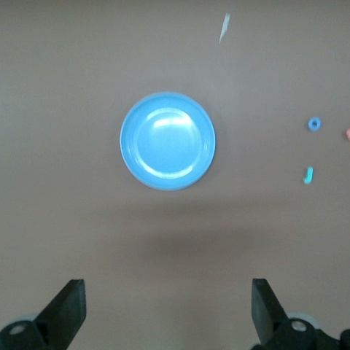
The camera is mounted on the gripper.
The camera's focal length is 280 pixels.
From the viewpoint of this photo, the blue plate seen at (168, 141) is 601 mm away.
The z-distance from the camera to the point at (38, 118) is 623 mm.
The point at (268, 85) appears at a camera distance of 576 mm.
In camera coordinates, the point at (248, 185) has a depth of 605 mm.
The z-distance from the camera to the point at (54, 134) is 625 mm.
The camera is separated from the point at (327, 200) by 595 mm.
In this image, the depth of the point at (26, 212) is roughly 653 mm.
